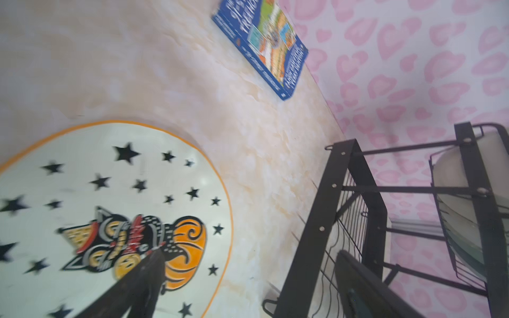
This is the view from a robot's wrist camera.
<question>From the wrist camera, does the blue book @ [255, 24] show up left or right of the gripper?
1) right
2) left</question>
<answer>1)</answer>
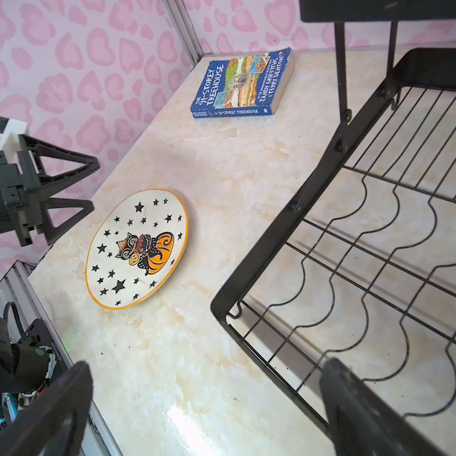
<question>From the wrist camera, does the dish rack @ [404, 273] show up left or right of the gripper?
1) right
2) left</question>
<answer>1)</answer>
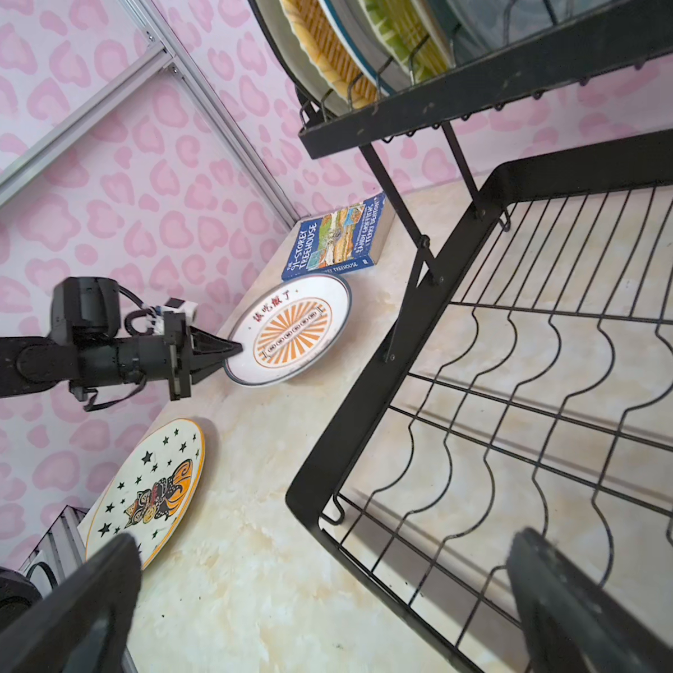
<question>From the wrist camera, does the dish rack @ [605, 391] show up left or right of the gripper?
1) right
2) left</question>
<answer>1)</answer>
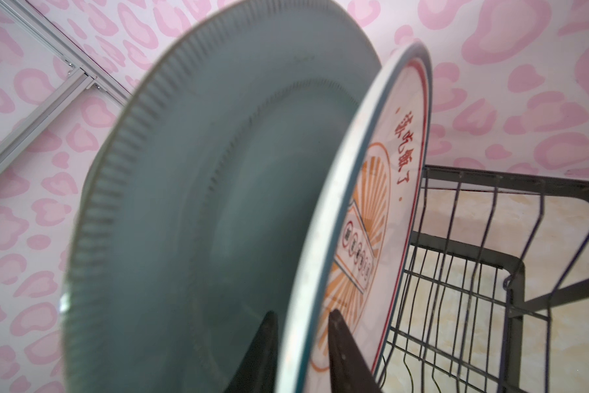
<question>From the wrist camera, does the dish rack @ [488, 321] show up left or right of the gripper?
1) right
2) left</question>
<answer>1)</answer>
